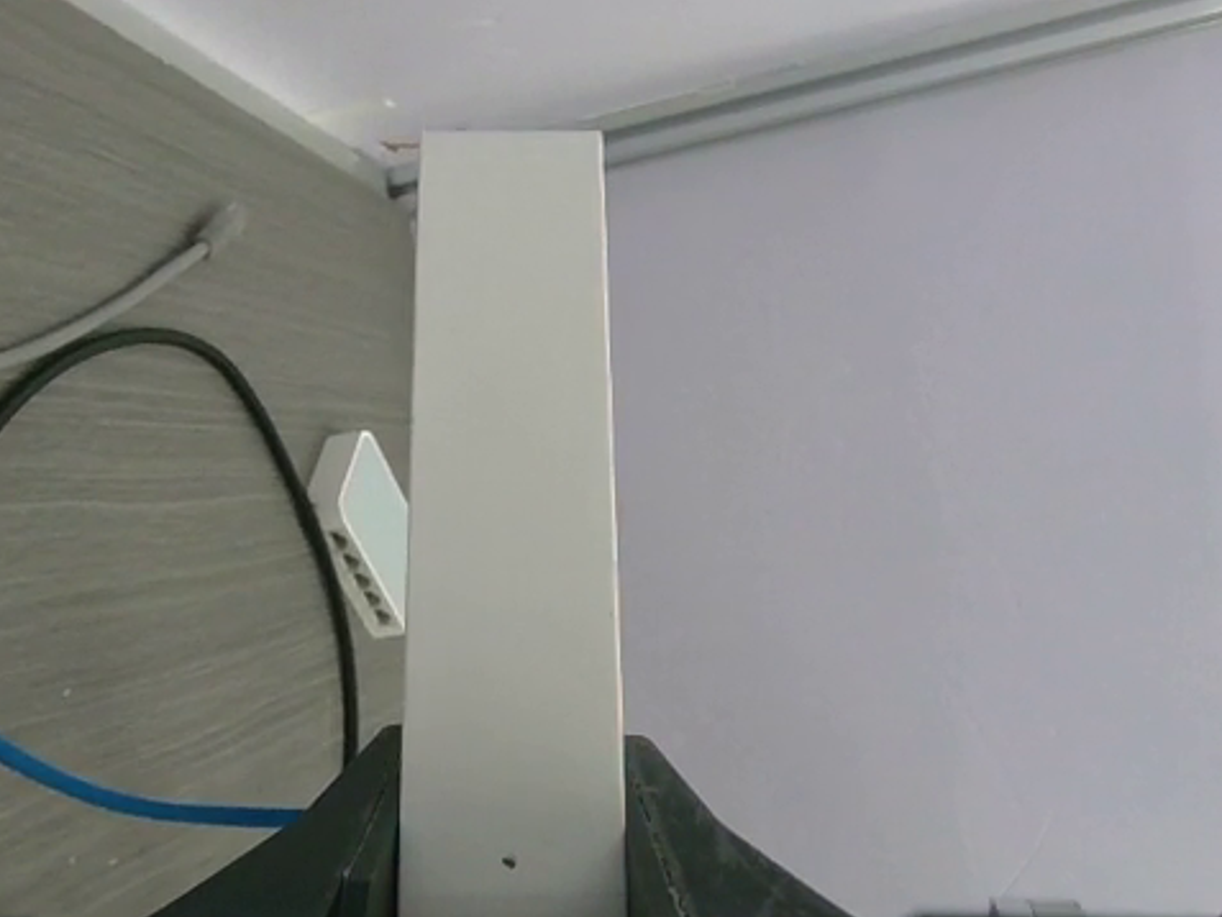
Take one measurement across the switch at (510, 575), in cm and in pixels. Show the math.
Physical size: about 2.1 cm
Edges: (411, 575), (616, 575)
Size in the image = 616 - 411 = 205 px
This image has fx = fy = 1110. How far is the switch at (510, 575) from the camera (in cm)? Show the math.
Depth = focal length * physical size / size in the image = 1110 * 2.1 / 205 = 11.4 cm
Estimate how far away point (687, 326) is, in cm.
77.8
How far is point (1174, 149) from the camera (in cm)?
69.3
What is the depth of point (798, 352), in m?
0.762
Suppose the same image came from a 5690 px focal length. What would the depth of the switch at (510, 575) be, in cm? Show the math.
Depth = focal length * physical size / size in the image = 5690 * 2.1 / 205 = 58.3 cm
